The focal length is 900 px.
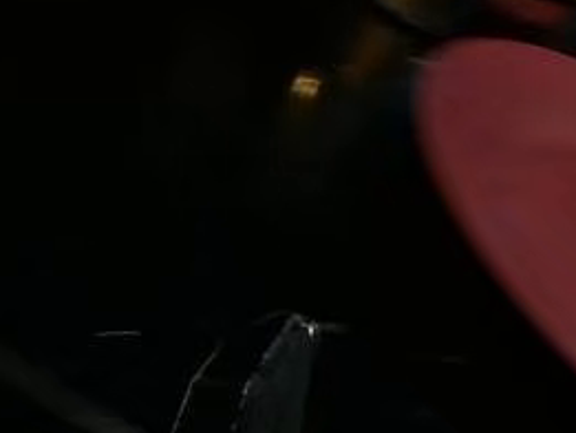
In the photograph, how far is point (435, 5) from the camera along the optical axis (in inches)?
12.79

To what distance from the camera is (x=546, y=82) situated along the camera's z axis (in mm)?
296

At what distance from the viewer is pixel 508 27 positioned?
338 mm

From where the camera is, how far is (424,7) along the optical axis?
324mm

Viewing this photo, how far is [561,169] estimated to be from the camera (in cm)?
27.1

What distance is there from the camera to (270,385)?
0.294ft

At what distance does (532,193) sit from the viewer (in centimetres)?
24.7

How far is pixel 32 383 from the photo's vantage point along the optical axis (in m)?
0.14

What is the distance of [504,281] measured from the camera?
17.9 cm
